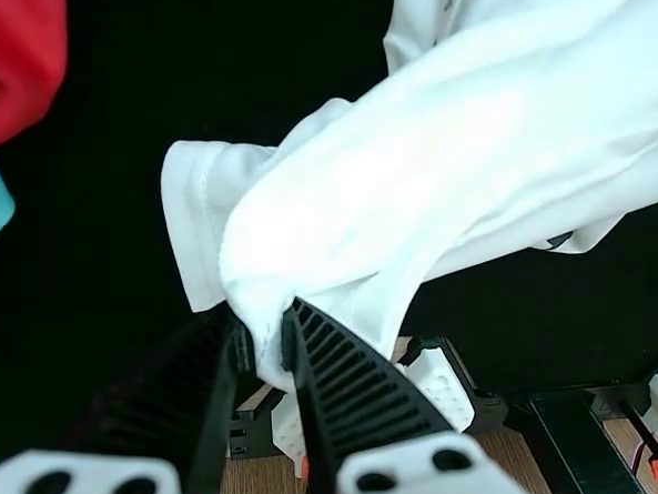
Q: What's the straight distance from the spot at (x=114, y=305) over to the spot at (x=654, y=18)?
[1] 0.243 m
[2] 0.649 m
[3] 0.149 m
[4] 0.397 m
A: [1]
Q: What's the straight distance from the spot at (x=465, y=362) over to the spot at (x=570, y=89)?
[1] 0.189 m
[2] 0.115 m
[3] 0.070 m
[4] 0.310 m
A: [1]
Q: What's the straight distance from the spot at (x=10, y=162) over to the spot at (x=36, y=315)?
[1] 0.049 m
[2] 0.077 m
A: [2]
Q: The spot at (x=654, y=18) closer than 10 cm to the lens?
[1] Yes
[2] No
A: [2]
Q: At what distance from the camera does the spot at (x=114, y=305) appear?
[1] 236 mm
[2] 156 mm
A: [1]
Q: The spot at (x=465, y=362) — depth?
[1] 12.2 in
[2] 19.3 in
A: [1]
